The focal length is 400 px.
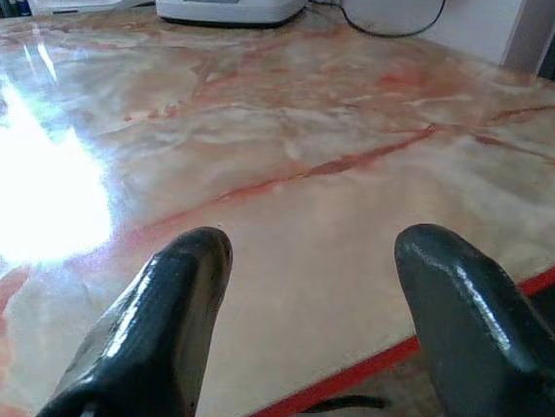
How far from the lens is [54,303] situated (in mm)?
187

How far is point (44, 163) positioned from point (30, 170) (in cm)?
1.1

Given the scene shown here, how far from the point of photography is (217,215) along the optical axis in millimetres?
238

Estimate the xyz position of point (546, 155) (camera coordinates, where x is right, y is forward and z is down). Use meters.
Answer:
(0.202, 0.288, -0.040)

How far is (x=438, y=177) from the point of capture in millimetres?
266

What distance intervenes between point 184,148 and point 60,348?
0.172 metres

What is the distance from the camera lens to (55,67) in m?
0.454

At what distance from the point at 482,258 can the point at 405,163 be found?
218 mm

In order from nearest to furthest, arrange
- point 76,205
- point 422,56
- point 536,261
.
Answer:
point 536,261 < point 76,205 < point 422,56

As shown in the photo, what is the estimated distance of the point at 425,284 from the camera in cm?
8.5

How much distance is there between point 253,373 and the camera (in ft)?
0.523

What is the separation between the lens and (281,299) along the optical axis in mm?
188

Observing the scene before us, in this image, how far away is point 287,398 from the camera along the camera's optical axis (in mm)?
153

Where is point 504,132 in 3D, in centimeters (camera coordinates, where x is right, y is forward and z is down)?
(18.8, 31.7, -6.2)

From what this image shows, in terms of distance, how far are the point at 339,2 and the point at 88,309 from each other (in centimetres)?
80.6

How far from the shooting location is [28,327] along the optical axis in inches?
6.96

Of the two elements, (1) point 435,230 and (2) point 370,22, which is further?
(2) point 370,22

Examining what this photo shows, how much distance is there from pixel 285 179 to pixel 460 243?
0.618ft

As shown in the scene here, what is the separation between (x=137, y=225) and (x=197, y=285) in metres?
0.172

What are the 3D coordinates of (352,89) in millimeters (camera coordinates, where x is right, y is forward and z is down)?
(76, 391, -120)

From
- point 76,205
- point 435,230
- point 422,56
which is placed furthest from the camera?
point 422,56

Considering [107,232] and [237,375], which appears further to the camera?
[107,232]

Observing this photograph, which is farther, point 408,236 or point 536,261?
point 536,261
